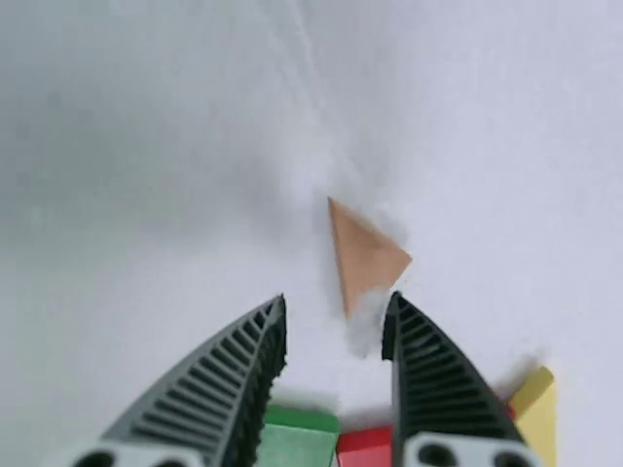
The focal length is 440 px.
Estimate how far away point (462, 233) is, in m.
0.142
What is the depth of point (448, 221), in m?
0.140
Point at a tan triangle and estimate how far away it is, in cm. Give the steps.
Pixel: (365, 255)
Edge pixels: (337, 258), (399, 248)
Size in pixels = √((399 − 337)² + (258 − 248)²) = 63 px
Real size ≈ 2.1 cm
Depth = focal length × real size ÷ size in pixels = 440 × 2.1 ÷ 63 = 14.7 cm
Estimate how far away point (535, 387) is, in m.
0.157
